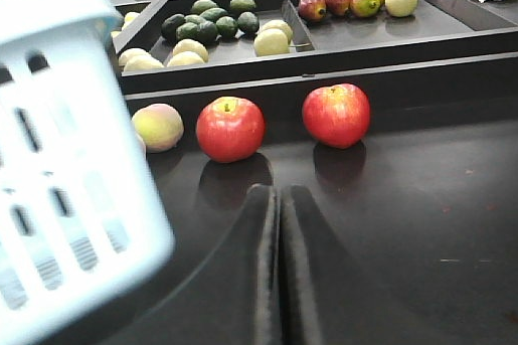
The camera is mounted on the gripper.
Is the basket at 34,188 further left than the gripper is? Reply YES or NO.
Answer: YES
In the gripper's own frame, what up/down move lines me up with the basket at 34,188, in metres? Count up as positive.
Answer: -0.073
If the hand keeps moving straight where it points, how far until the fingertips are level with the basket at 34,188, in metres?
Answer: 0.139
